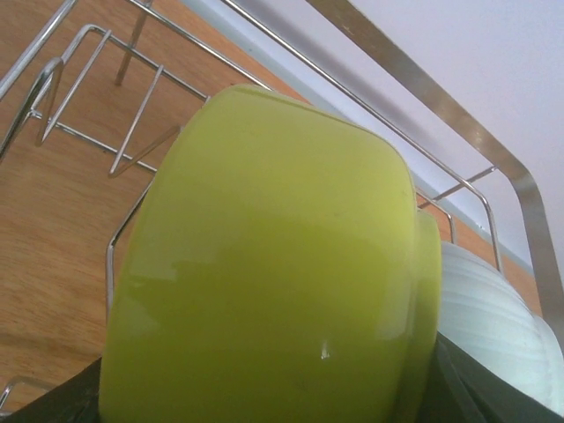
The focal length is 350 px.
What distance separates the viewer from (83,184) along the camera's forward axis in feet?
0.58

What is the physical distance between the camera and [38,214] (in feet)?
0.52

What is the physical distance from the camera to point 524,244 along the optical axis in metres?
0.46

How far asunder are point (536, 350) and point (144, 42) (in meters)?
0.26

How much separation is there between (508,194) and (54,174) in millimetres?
434

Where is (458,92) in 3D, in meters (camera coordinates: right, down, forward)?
(0.156, -0.101, 0.299)

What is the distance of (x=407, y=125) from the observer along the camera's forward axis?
0.34 meters

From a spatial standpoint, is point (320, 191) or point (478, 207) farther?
point (478, 207)

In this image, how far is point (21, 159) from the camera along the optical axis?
0.16 m

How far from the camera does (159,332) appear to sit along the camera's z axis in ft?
0.18

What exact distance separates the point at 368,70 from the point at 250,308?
0.29 metres

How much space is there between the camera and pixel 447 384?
62 mm

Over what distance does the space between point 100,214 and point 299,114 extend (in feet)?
0.46

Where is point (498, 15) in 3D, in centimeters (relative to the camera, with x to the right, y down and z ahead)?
(15.4, -13.6, 24.2)

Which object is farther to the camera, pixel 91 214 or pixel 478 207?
pixel 478 207

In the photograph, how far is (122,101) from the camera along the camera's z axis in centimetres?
20.3
